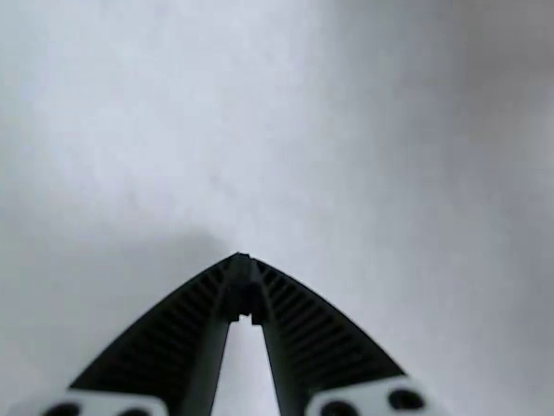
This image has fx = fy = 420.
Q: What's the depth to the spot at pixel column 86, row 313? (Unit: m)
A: About 0.136 metres.
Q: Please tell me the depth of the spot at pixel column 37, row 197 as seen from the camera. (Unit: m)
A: About 0.137 metres.
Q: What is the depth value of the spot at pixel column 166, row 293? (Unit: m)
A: About 0.137 metres.
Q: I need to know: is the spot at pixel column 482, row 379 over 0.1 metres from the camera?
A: Yes.
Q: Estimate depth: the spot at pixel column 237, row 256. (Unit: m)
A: About 0.129 metres.
